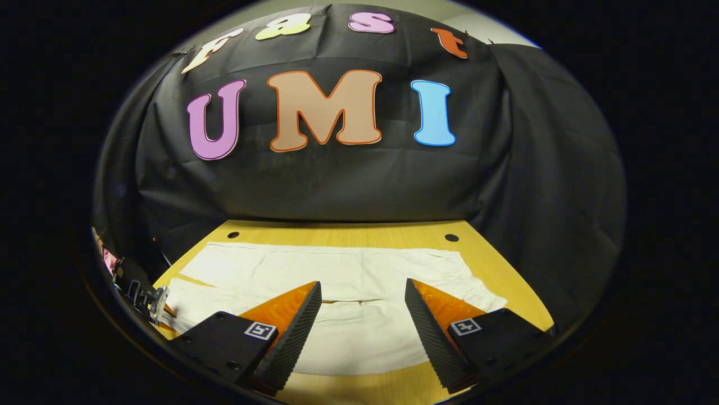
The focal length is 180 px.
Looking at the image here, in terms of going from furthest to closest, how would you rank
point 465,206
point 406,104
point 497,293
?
1. point 465,206
2. point 406,104
3. point 497,293

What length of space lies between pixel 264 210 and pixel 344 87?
44.2 cm

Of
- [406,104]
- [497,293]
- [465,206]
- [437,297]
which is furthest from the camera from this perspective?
[465,206]

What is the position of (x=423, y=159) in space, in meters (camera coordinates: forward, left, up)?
(0.478, -0.180, 0.155)

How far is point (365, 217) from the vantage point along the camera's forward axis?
1.781ft

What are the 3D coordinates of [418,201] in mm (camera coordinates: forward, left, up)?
(536, -179, 19)

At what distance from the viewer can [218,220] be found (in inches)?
19.00

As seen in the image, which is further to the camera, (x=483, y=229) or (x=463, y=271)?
(x=483, y=229)

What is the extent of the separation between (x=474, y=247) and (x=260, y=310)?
1.895 ft

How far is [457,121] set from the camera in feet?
1.42

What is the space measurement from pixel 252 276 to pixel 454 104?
0.75 metres

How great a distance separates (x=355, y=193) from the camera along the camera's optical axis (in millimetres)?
492

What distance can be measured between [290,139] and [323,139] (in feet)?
0.27

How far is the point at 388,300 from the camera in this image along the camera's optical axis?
301mm

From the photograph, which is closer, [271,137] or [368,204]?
[271,137]

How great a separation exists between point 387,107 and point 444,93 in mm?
204

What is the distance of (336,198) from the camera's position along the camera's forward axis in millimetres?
492

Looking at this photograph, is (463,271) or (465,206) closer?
(463,271)

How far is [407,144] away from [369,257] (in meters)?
0.35

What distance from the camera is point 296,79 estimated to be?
31.4 cm

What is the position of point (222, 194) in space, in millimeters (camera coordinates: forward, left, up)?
(425, 416, 41)

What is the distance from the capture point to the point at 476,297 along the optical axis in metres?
0.28

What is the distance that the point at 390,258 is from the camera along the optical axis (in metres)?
0.43
